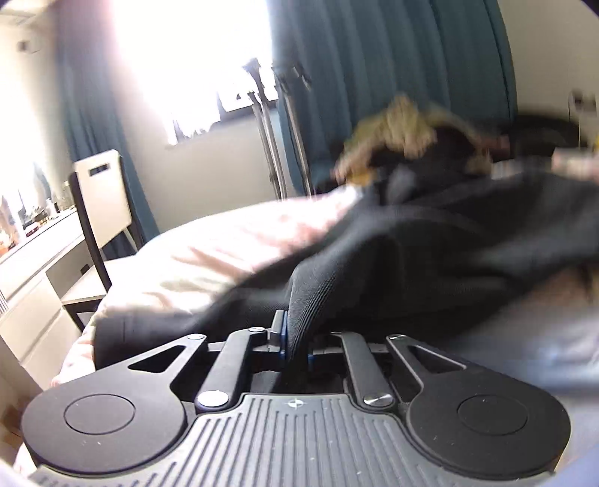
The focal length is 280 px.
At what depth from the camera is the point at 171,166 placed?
1.564 m

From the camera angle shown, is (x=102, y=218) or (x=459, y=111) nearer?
(x=102, y=218)

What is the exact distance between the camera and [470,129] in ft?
3.709

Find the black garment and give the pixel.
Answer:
(430,255)

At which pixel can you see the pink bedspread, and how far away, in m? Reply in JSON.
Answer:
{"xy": [239, 247], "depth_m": 0.427}

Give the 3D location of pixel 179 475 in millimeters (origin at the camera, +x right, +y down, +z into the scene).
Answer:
(-21, 40, 35)

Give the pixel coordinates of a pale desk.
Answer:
(33, 262)

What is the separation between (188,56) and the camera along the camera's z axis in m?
1.337

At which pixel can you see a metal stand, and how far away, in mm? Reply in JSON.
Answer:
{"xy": [270, 138], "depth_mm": 1237}

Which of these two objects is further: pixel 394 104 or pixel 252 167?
pixel 252 167

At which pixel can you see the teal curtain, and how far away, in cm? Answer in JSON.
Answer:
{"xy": [393, 67], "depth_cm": 127.5}

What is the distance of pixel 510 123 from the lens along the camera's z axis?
1.359 m

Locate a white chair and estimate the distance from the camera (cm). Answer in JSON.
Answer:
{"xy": [100, 198], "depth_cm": 88.0}

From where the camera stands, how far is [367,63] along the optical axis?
1.270 metres

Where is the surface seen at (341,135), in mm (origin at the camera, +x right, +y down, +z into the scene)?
(254, -646, 1459)

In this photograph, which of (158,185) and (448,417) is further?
(158,185)

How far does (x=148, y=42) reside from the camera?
3.921ft

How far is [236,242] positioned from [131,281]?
18.5 cm

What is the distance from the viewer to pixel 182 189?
163.0cm

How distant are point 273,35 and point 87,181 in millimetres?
1161

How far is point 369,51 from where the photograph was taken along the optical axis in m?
1.233

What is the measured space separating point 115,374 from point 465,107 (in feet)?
6.442

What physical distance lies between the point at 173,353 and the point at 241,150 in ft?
5.253
